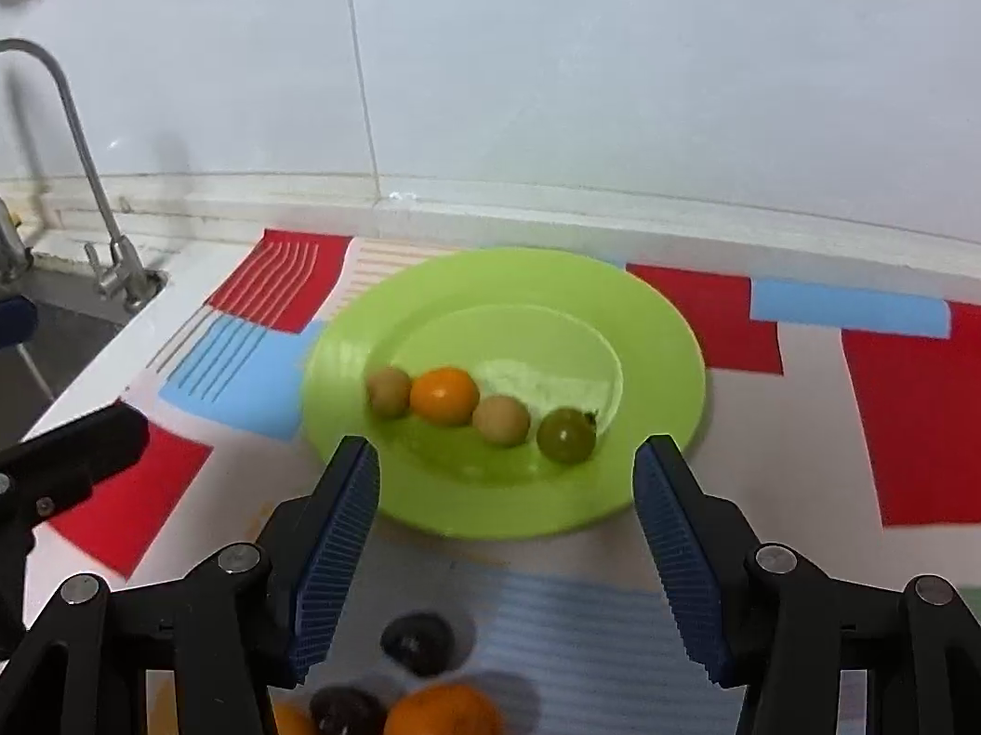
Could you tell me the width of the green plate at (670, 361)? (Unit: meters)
about 0.214 m
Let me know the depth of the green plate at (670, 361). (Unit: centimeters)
about 30.3 cm
